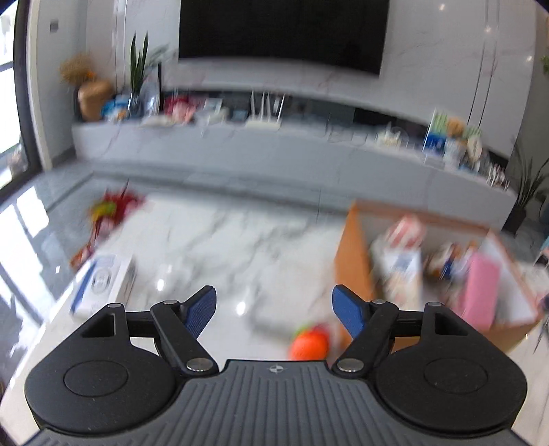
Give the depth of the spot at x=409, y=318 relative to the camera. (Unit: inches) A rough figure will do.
3 inches
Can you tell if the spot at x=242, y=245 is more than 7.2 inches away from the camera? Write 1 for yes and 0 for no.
1
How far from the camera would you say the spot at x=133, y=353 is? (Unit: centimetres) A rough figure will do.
6 centimetres
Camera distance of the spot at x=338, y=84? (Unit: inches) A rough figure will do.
49 inches
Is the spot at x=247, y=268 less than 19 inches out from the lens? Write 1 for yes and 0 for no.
1
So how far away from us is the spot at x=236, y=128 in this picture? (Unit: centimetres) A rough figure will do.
128 centimetres
